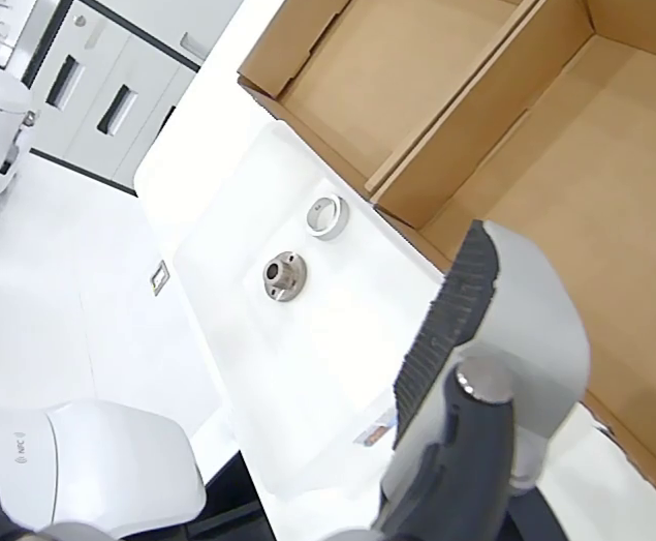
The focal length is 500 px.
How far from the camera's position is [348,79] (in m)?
0.581

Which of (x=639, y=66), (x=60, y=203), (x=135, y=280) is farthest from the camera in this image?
(x=60, y=203)

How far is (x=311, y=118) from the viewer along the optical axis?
60.3 cm

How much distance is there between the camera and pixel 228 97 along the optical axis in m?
0.752

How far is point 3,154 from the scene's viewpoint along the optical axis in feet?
1.607

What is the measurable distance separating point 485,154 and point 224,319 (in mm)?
354

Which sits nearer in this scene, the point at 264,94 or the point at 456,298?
the point at 456,298

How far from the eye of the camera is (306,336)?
518mm

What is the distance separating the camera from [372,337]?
1.525 ft

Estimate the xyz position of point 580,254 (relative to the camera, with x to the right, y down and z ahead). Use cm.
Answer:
(16.9, -1.0, 37.7)

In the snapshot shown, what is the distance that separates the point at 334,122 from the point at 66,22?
2.195 feet

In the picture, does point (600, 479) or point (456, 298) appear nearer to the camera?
point (456, 298)

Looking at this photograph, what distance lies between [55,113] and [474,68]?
0.905 meters

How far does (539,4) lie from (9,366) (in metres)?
3.739

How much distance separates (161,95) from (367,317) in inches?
33.38

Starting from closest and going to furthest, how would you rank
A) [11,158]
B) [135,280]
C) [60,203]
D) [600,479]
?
[600,479] < [11,158] < [135,280] < [60,203]

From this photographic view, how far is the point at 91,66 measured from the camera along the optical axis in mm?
937

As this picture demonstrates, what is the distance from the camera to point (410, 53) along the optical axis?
532 millimetres

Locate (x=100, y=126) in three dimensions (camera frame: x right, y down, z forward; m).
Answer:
(-0.518, -0.318, 1.022)

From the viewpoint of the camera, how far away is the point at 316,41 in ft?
2.080

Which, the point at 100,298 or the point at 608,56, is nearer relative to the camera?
the point at 608,56

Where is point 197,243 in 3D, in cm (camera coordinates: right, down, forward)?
(-17.6, -3.1, 62.3)

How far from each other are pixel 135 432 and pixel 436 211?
0.434 m
